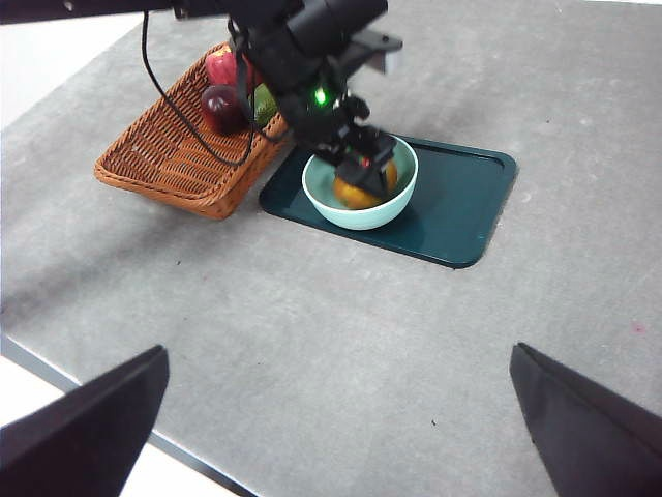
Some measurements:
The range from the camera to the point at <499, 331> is 40.8 cm.
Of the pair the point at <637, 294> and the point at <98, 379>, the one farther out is the point at <637, 294>.
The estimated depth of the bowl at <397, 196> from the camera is 45.7 cm.
